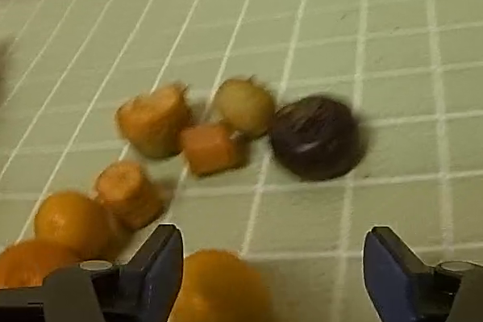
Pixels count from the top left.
(1) Tap the dark fruit at pixel (315, 140) on its left side, camera view. Does the dark fruit at pixel (315, 140) end up farther or closer, relative to the orange fruit at pixel (222, 307)?
Solution: farther
(2) Which has fewer pixel columns between it and the image's left edge: the dark fruit at pixel (315, 140) or the orange fruit at pixel (222, 307)?
Solution: the orange fruit
(3) Ranked by vertical place in the image, with rank 1 nearest the top edge, which of the orange fruit at pixel (222, 307) or the dark fruit at pixel (315, 140) has the lower-numbered rank?
Solution: the dark fruit
